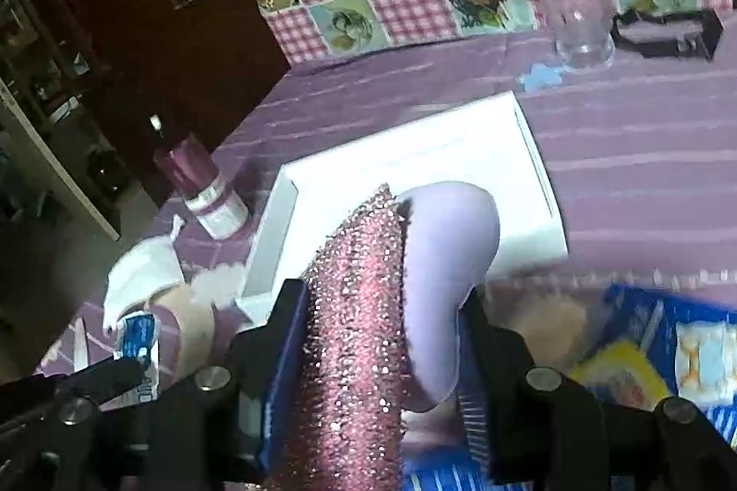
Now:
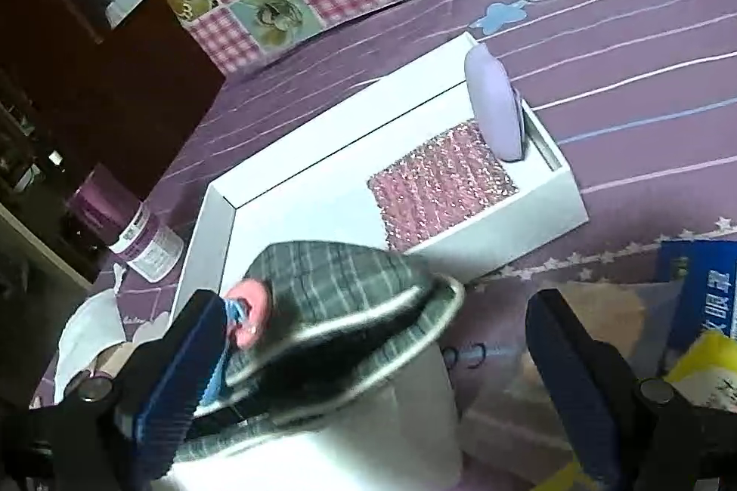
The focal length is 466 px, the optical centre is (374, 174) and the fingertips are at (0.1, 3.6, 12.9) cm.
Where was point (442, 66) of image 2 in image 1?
[486, 114]
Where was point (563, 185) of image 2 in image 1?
[553, 228]
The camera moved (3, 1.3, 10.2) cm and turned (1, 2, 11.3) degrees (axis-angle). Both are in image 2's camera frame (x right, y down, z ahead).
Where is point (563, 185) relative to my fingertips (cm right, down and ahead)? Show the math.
Same point in image 1: (553, 228)
Lens distortion: too large to triangulate
Estimated depth: about 19.5 cm
Right of the camera: about 8.4 cm
Down from the camera: about 0.5 cm
From the fingertips = (right, down, depth) - fingertips = (8.4, 0.5, 19.5) - (0.1, 3.6, 12.9) = (8.3, -3.1, 6.6) cm
Is that point where the fingertips would close? no
